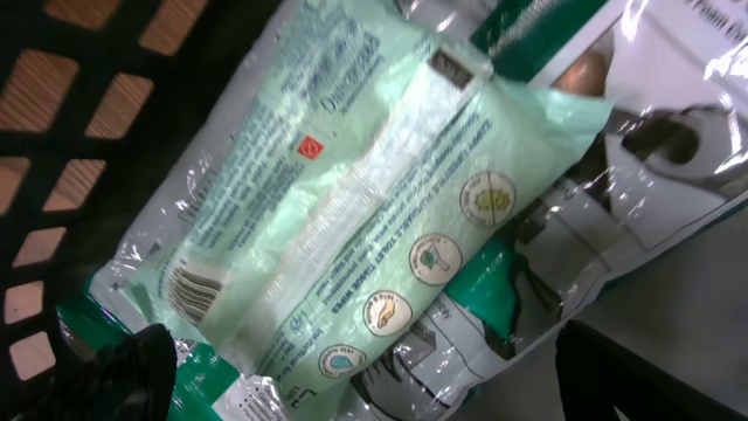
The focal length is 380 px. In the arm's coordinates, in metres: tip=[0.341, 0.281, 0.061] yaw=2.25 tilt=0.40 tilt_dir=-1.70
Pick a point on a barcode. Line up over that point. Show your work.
Barcode: pixel (193, 288)
Where the gripper would land: (376, 336)
Error right in the picture: about -0.055 m
Error up in the picture: about 0.008 m
Picture right, in the arm's axes = (cos(yaw), sin(yaw)) = (cos(2.25), sin(2.25)) = (-0.628, 0.778)
Picture up, in the arm's axes = (-sin(yaw), cos(yaw)) = (-0.778, -0.628)
Move = error right * picture right + error up * picture up = -0.055 * (-0.628, 0.778) + 0.008 * (-0.778, -0.628) = (0.028, -0.048) m
New position = tip + move = (0.341, 0.281) + (0.028, -0.048) = (0.369, 0.233) m
Distance to move = sqrt(0.028^2 + (-0.048)^2) = 0.056 m
Lined up before the move (within 0.02 m)? 0.056 >= 0.02, so no
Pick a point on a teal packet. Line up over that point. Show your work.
Teal packet: pixel (395, 152)
Where the gripper would land: (376, 336)
Error right in the picture: about 0.004 m
Error up in the picture: about 0.048 m
Picture right, in the arm's axes = (cos(yaw), sin(yaw)) = (cos(2.25), sin(2.25)) = (-0.628, 0.778)
Picture up, in the arm's axes = (-sin(yaw), cos(yaw)) = (-0.778, -0.628)
Move = error right * picture right + error up * picture up = 0.004 * (-0.628, 0.778) + 0.048 * (-0.778, -0.628) = (-0.040, -0.027) m
New position = tip + move = (0.341, 0.281) + (-0.040, -0.027) = (0.301, 0.254) m
Distance to move = sqrt((-0.040)^2 + (-0.027)^2) = 0.048 m
Lined up before the move (within 0.02 m)? 0.048 >= 0.02, so no
